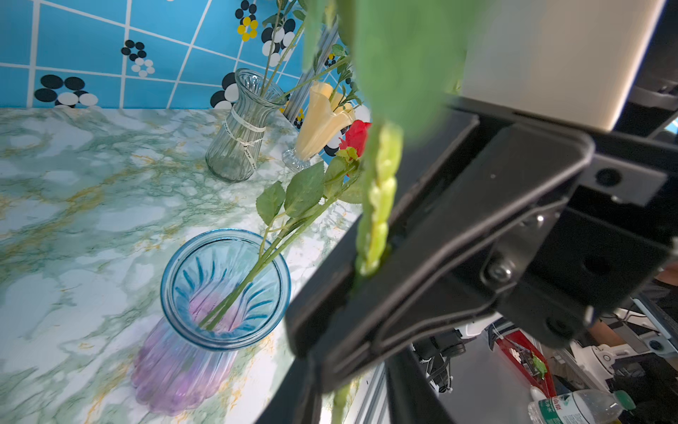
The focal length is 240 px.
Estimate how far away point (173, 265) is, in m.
0.18
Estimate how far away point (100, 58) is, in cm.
42.2
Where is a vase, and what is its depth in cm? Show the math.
Position in the image: (231, 155)
Opposite edges: (226, 180), (263, 79)
Size in pixels = √((263 − 226)² + (180 − 79)²) = 108 px
Physical size ≈ 22.1 cm
Depth = focal length × physical size ÷ size in pixels = 240 × 22.1 ÷ 108 = 49.1 cm
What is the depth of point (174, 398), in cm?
26.8
